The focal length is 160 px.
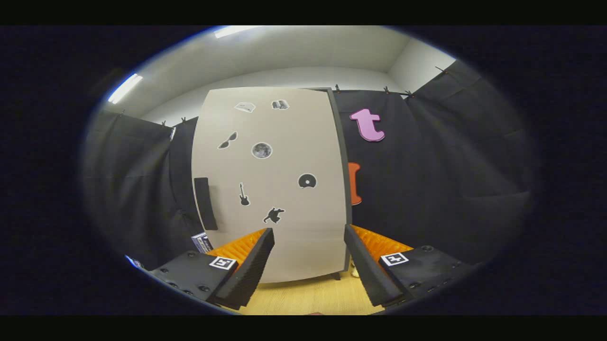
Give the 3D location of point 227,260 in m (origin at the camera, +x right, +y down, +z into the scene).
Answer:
(-0.051, 0.062, 0.076)

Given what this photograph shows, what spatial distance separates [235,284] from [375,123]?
1.146 meters

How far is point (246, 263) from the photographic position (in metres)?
0.084

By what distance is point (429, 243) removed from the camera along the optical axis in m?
0.738

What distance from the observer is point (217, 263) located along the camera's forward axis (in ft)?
0.230

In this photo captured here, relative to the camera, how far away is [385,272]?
6.8 cm

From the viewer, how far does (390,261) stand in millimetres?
74

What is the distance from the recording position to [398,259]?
0.240 feet

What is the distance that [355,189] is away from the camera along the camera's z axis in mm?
924

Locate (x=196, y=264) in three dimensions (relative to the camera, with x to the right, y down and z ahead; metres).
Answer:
(-0.069, 0.063, 0.062)

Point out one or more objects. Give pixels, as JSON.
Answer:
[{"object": "dark vertical handle", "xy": [206, 203]}, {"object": "pale cabinet", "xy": [284, 189]}]

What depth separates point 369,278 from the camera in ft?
0.244
